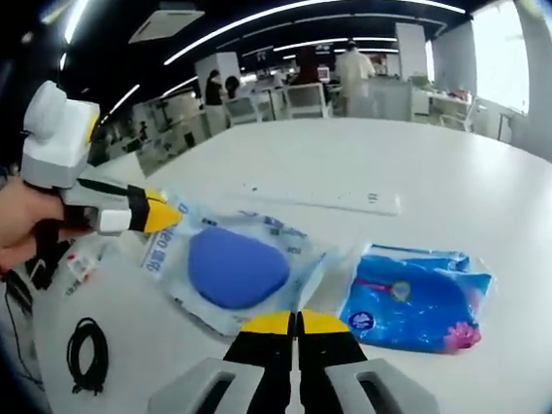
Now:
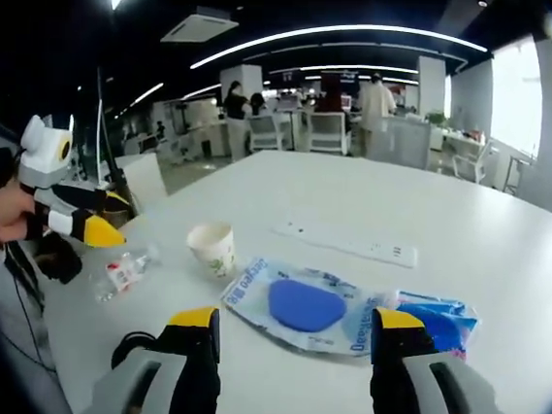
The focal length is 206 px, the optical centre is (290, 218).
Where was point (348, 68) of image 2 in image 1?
[324, 42]
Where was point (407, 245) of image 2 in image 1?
[386, 191]
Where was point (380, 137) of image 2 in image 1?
[361, 103]
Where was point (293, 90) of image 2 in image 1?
[272, 72]
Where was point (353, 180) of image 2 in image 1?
[322, 136]
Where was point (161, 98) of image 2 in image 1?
[140, 100]
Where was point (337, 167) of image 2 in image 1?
[310, 129]
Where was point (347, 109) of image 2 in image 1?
[326, 80]
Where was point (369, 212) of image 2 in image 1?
[336, 161]
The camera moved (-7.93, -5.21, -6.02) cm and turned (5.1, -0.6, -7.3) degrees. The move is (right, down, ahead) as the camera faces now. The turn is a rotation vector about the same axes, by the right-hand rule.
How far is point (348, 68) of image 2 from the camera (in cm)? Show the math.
Same point in image 1: (324, 42)
Lens distortion: too large to triangulate
Estimated depth ≈ 432.0 cm
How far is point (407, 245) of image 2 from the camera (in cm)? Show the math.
Same point in image 1: (386, 191)
Lens distortion: too large to triangulate
Estimated depth ≈ 35.5 cm
